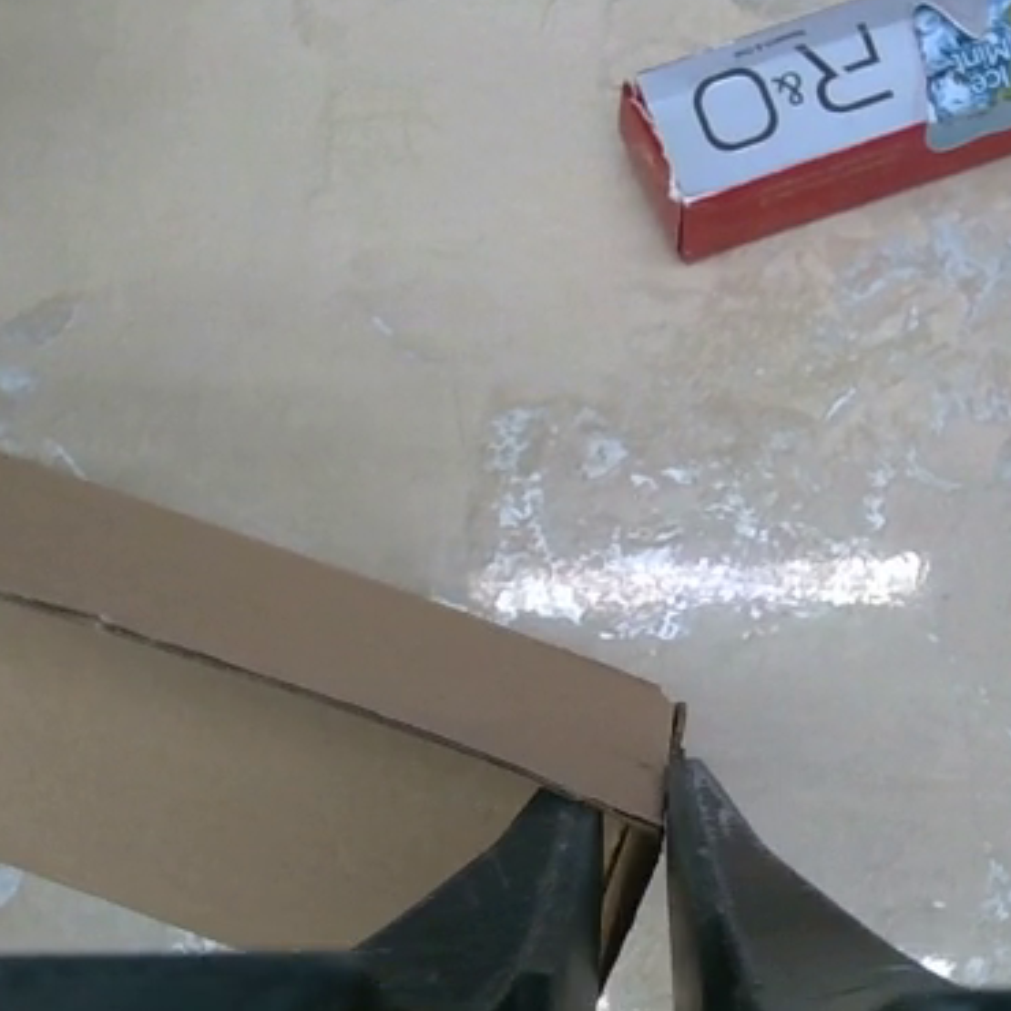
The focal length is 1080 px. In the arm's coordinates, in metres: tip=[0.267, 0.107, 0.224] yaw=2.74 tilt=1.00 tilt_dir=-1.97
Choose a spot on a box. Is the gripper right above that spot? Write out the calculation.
Box: at (28, 668)
Going straight down, the gripper lands at: (631, 779)
Offset right in the image ≈ -0.099 m
Offset up in the image ≈ 0.018 m
Image right, in the arm's axes = (cos(yaw), sin(yaw)) = (cos(2.74), sin(2.74)) = (-0.920, 0.391)
Image up, in the arm's axes = (-sin(yaw), cos(yaw)) = (-0.391, -0.920)
Move = offset right × image right + offset up × image up = -0.099 × (-0.920, 0.391) + 0.018 × (-0.391, -0.920) = (0.084, -0.055) m
Goal = tip + move = (0.267, 0.107) + (0.084, -0.055) = (0.351, 0.052) m
Length of the move = √(0.084² + (-0.055)²) = 0.100 m
Lined up (within 0.02 m)? 0.100 ≥ 0.02, so no
